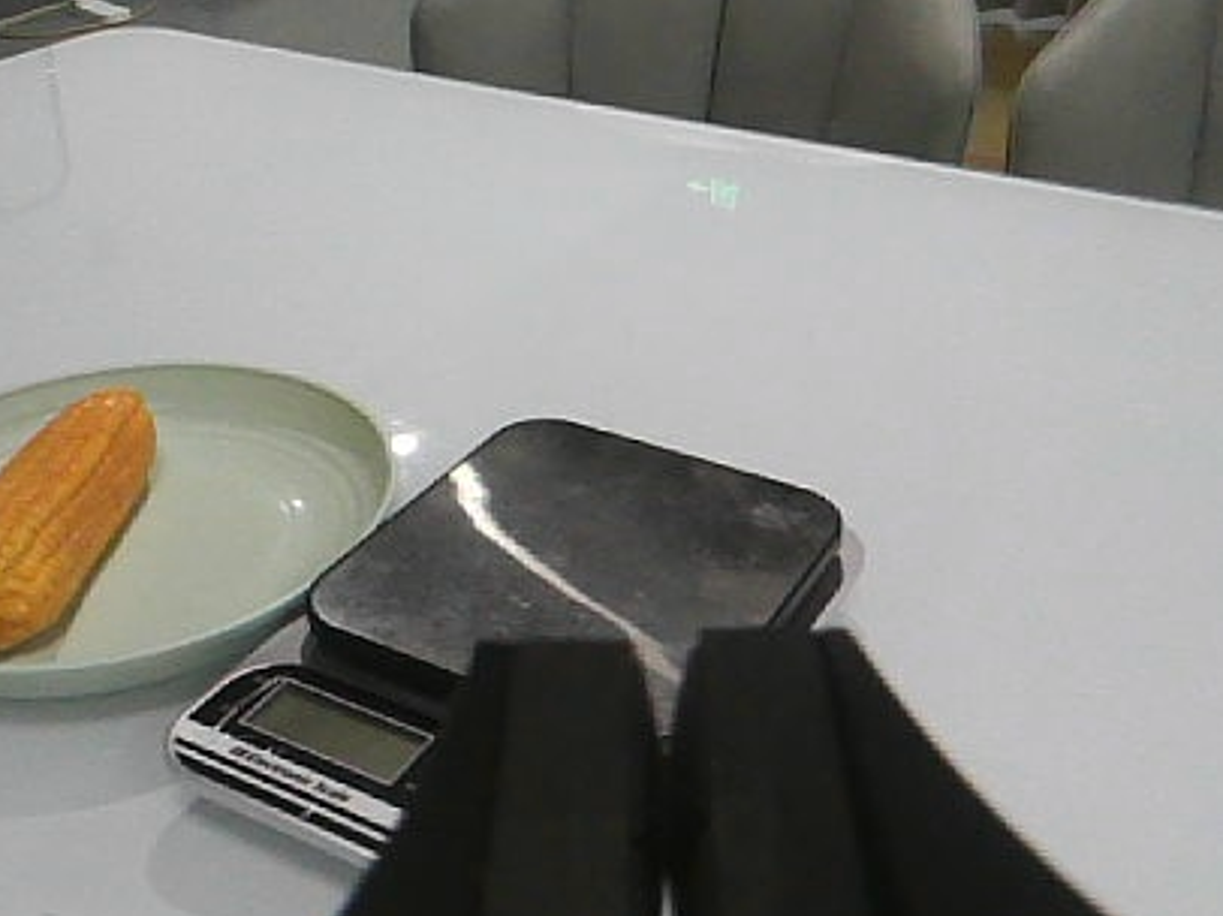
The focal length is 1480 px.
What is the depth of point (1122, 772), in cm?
44.7
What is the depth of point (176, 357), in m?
0.686
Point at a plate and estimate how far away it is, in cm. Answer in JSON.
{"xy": [272, 468], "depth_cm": 57.9}
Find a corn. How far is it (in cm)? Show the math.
Location: (13, 561)
Opposite edges: (0, 473), (94, 567)
Size in pixels = sqrt((94 - 0)**2 + (567 - 473)**2) = 133 px
Actual size ~ 4.5 cm
Distance = focal length * actual size / size in pixels = 1480 * 4.5 / 133 = 50.1 cm
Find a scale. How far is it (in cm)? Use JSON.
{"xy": [582, 531], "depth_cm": 48.9}
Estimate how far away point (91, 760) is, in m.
0.448
